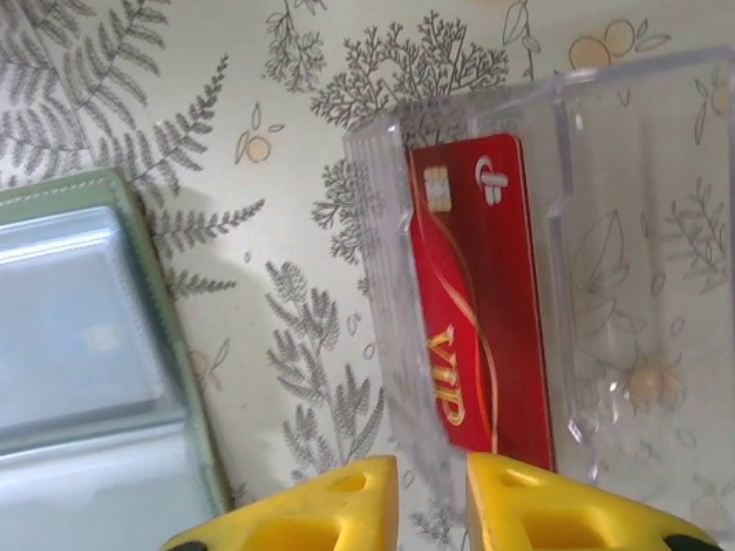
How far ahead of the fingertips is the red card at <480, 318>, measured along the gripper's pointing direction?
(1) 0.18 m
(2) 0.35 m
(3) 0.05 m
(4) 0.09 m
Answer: 3
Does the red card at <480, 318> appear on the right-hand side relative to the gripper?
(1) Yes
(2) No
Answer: 1
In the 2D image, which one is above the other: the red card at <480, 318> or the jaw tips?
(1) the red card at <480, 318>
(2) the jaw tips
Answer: 1
